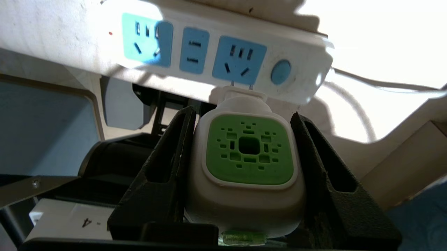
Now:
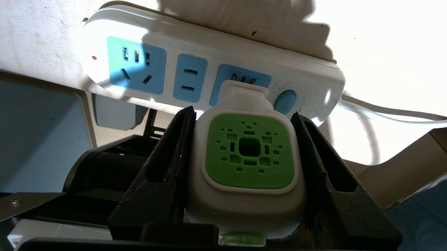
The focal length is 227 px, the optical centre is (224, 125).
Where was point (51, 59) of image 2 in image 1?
[71, 42]
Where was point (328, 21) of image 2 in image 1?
out of view
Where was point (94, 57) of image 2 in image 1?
[110, 33]
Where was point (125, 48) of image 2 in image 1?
[137, 23]
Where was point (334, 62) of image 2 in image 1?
[326, 35]
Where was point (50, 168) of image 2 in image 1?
[62, 167]
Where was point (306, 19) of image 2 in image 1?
out of view
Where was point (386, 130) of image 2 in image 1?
[380, 104]
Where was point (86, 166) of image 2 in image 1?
[98, 154]
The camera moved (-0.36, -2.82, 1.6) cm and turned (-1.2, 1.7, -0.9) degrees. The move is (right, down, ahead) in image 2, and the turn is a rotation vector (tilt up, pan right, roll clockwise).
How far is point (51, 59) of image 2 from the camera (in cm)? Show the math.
In image 1: (71, 42)
Lens distortion: small
Corrected for the turn = (71, 42) rotated by (1.2, -1.7, 0.9) degrees = (61, 32)
Parallax in y = 32 − 59 = -27 px
Pixels from centre = 32 − 125 = -93 px
Depth = (focal length × move down − pixels from centre × move ahead) ÷ parallax = (227 × (-2.82) − (-93) × 1.6) ÷ (-27) = (-640.14 − (-148.8)) ÷ (-27) = -491.34 ÷ (-27) = 18.2 cm
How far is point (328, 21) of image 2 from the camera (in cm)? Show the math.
In image 1: out of view, so can't triangulate
Depth by eye ≈ 14.8 cm
